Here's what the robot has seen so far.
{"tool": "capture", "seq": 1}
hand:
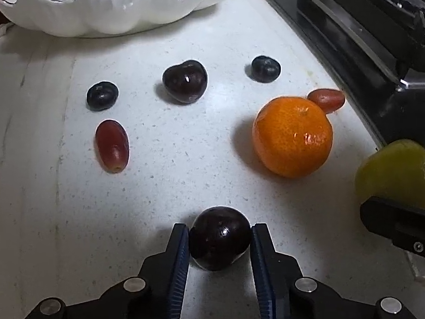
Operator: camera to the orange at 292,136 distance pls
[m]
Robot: It's 0.135 m away.
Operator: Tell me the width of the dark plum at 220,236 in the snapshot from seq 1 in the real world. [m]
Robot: I'd say 0.029 m.
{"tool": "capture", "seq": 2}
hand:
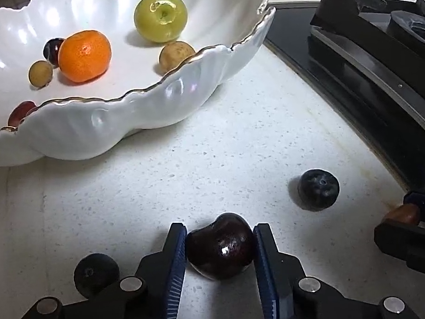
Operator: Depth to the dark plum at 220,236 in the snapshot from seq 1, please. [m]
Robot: Somewhere near 0.112 m.
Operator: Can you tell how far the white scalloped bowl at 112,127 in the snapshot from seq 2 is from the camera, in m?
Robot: Close to 0.118 m.
